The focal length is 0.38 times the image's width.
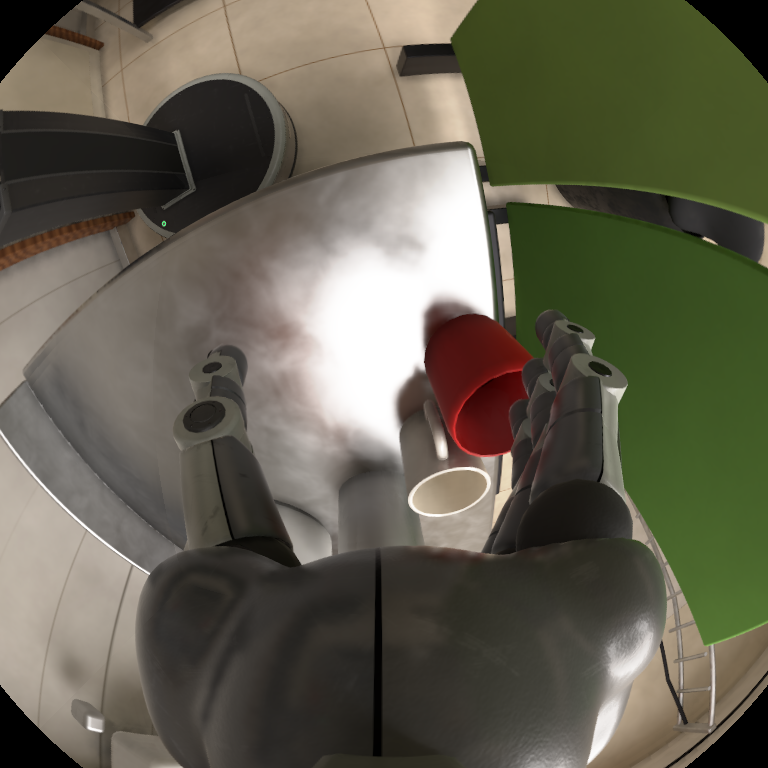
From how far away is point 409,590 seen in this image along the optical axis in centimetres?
2.7

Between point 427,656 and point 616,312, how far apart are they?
0.724 metres

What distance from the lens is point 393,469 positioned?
40.9 cm

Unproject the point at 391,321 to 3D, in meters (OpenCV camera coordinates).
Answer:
(0.007, -0.061, 0.284)

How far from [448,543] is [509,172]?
0.989 meters

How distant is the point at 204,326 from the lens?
0.869 ft

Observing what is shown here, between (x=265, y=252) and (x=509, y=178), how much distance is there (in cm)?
79.1

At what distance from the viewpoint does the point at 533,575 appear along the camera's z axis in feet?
0.098

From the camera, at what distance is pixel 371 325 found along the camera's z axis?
11.22 inches

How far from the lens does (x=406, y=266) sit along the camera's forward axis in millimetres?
255

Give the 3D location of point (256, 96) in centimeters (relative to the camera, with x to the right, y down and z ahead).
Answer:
(-37.3, -84.1, 50.4)

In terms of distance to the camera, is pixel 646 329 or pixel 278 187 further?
pixel 646 329

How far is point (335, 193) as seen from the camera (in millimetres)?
212

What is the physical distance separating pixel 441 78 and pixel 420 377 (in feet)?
3.989

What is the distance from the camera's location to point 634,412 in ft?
1.635

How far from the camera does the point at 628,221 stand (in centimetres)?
36.3

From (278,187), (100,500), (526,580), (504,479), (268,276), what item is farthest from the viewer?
(504,479)

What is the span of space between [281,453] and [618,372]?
0.380 metres

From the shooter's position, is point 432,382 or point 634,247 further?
point 634,247

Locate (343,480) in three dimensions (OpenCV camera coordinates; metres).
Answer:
(-0.060, 0.142, 0.415)

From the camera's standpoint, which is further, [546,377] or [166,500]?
[166,500]

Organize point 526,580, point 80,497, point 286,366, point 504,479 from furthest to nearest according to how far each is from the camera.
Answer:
point 504,479, point 80,497, point 286,366, point 526,580

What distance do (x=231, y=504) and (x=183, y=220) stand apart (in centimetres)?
103.1
